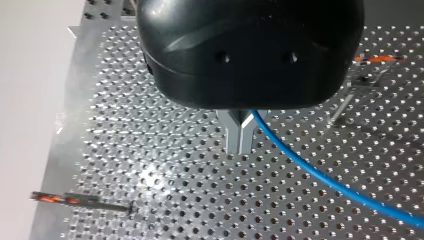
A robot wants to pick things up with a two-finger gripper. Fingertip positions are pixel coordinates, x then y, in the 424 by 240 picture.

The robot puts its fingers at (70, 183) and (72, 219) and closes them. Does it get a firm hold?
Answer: Yes

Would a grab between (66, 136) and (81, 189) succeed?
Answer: No

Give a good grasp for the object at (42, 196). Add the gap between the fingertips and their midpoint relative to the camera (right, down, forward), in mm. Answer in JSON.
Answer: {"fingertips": [[64, 216], [73, 185]], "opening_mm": 29, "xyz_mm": [-138, 70, 289]}

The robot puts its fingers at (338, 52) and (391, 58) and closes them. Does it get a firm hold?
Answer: No

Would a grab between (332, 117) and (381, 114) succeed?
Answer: No

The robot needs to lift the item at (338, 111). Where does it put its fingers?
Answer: [[327, 92], [382, 97]]

